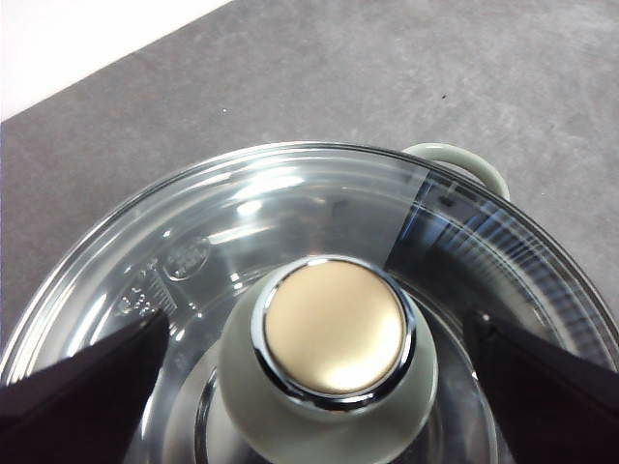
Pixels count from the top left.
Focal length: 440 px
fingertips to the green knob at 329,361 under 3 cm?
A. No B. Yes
B. Yes
